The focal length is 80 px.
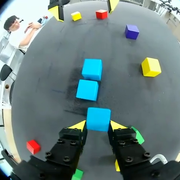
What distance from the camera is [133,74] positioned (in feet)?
0.47

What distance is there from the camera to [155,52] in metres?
0.14

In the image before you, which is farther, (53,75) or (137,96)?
(53,75)

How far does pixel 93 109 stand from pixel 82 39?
183 mm

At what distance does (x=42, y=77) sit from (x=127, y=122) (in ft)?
0.76

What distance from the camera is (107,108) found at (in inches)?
5.55

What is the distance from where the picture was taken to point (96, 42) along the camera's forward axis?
17.3 centimetres

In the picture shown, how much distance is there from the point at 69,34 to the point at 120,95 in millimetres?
231

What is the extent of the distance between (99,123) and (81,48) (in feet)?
0.56

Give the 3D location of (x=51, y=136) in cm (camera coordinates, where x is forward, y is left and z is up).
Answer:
(15.0, 9.6, -11.0)

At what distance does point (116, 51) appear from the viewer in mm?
159

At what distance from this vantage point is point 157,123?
0.11 meters

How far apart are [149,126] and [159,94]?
7.4 cm

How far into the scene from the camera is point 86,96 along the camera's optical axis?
4.80 inches

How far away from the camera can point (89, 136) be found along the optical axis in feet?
0.45

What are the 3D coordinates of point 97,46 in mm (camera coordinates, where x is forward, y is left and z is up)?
(170, -17, 106)

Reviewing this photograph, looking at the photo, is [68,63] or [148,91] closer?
[148,91]

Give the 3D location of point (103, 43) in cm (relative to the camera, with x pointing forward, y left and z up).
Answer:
(17.0, -3.0, 11.6)

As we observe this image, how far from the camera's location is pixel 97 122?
9.7 centimetres

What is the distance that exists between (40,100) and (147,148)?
283 millimetres
